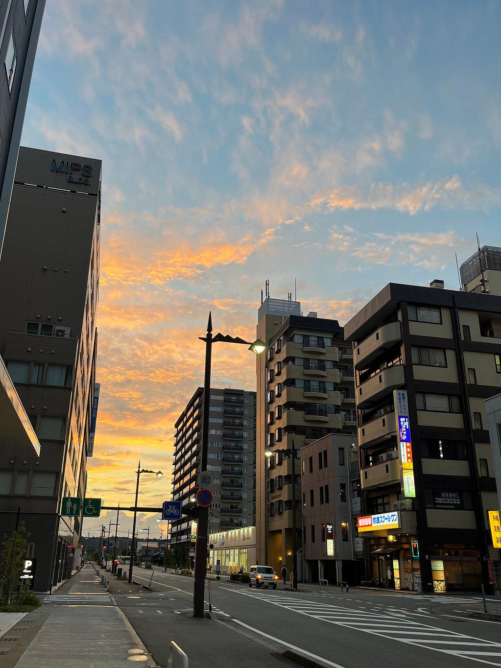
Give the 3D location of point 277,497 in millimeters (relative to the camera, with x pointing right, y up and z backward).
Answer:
(3605, -21521, -71195)

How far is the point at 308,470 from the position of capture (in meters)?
61.6

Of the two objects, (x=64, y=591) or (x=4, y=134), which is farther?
(x=64, y=591)

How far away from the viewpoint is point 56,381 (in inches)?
1489

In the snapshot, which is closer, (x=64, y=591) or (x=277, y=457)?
(x=64, y=591)

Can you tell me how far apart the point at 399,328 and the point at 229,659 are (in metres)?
38.9

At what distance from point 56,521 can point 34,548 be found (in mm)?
2012

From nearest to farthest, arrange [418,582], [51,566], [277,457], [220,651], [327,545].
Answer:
[220,651] → [51,566] → [418,582] → [327,545] → [277,457]

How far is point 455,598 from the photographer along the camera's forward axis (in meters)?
34.4

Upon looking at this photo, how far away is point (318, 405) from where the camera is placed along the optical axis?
7525 cm

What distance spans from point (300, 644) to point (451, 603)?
20525mm

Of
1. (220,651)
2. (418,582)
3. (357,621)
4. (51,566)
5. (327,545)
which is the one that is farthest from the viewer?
(327,545)

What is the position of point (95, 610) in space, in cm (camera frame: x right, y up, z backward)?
(-608, -1088, -2107)

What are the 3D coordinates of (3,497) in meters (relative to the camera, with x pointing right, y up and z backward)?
(-15.62, -10.34, -34.09)

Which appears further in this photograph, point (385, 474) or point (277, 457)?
point (277, 457)

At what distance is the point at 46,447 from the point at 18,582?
570 inches

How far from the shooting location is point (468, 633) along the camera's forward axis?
16.8 meters

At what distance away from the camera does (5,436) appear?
1994 centimetres

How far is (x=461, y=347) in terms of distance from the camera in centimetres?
4740

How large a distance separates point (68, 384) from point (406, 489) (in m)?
26.2

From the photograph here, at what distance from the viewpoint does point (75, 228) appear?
45.1m

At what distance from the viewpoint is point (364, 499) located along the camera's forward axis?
49.3m

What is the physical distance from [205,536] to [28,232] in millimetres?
33242
